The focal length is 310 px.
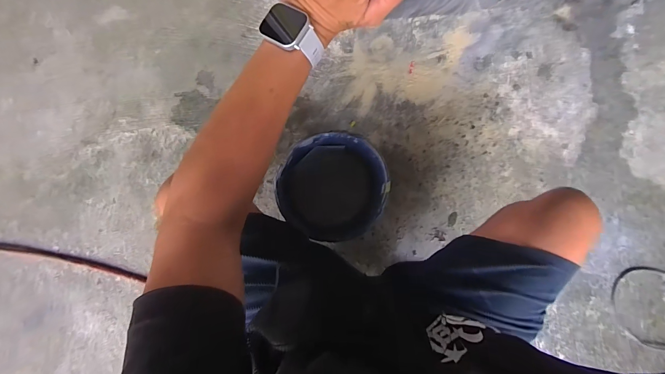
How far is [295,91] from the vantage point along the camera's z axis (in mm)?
334

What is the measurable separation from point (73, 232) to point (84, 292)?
159mm

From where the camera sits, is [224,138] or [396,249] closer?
[224,138]

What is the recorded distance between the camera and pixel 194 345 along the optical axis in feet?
0.779

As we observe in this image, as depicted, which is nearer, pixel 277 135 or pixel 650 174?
pixel 277 135

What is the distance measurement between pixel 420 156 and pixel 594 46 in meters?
0.555

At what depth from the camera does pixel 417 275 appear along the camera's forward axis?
0.578 metres

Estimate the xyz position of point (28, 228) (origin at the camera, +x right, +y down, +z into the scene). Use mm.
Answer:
(-806, 111, 834)

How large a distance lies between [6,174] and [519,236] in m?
1.189

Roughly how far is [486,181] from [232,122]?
2.501ft

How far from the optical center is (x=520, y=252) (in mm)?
538

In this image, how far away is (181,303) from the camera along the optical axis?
23.4cm

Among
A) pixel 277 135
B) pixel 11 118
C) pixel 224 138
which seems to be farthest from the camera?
pixel 11 118

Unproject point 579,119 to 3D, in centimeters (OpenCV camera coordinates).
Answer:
(67.4, -18.3, 85.7)

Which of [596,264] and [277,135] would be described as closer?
[277,135]

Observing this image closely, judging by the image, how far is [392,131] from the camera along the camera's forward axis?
2.799ft

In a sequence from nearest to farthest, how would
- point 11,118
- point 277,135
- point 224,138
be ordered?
point 224,138 < point 277,135 < point 11,118

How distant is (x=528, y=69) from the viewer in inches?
33.87

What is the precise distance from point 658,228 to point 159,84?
139.7 cm

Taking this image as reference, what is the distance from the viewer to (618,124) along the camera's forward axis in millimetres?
859

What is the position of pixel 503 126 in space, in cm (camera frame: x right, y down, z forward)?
(46.9, -16.6, 86.1)

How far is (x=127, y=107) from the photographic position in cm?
81.3

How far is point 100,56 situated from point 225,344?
903 millimetres
